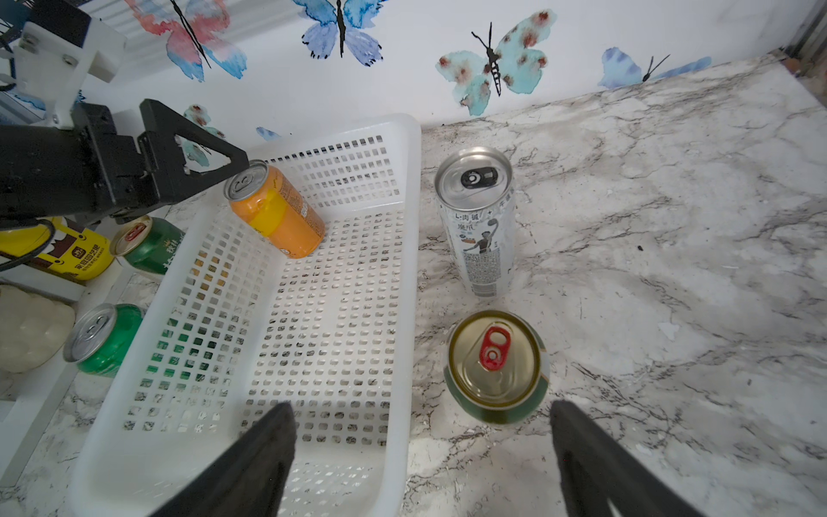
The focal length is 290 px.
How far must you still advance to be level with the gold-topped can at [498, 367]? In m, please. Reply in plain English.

To be level with the gold-topped can at [498, 367], the gripper must still advance 0.061 m.

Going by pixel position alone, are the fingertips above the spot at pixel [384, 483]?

Yes.

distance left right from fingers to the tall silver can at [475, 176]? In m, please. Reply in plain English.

Measured left/right from the fingertips, the tall silver can at [475, 176] sits 0.039 m right.

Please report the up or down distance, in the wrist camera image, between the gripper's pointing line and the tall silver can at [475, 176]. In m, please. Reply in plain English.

According to the wrist camera, the tall silver can at [475, 176] sits relative to the claw's center line at 0.045 m up.

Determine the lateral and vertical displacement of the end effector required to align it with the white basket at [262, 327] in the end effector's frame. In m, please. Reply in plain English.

The sideways and vertical offset from the gripper's axis to the white basket at [262, 327] is 0.190 m left and 0.142 m down.

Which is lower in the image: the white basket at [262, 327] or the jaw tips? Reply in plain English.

The jaw tips are lower in the image.

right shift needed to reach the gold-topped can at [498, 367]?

yes

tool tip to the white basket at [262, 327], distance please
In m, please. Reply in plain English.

Distance from the fingertips to the white basket: 0.321 m.

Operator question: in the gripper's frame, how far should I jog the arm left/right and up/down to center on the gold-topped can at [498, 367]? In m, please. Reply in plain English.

The sideways and vertical offset from the gripper's axis to the gold-topped can at [498, 367] is 0.047 m right and 0.040 m down.

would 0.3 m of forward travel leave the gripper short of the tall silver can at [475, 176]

no

